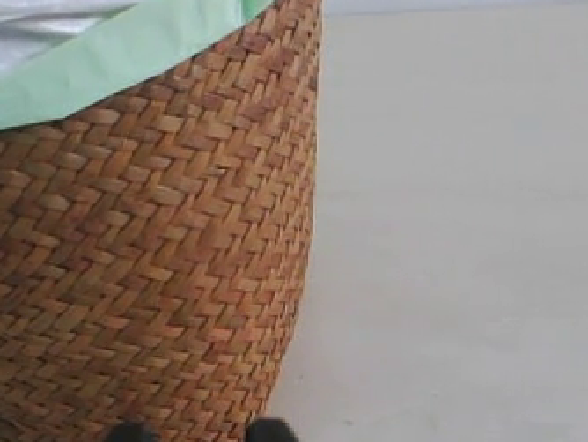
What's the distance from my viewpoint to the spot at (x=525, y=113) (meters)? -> 0.511
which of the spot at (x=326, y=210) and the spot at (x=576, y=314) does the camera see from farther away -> spot at (x=326, y=210)
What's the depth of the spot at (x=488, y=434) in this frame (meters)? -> 0.328
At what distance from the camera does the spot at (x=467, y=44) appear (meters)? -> 0.590
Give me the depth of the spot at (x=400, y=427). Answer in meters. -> 0.331
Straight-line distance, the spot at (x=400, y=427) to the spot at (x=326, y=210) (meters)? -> 0.144
